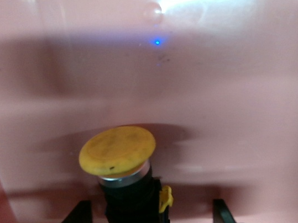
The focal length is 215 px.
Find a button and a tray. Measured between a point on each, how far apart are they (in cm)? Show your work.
Button: pixel (118, 151), depth ≈ 11.3 cm
Tray: pixel (236, 103), depth ≈ 12.1 cm
Difference in the image plane ≈ 7.0 cm
Depth difference = 12.1 - 11.3 = 0.8 cm
Total distance = √(difference in the image plane² + depth difference²) = √(7.0² + 0.8²) = 7.0 cm
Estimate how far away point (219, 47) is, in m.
0.109
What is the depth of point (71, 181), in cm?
14.4
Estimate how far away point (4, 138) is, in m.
0.131
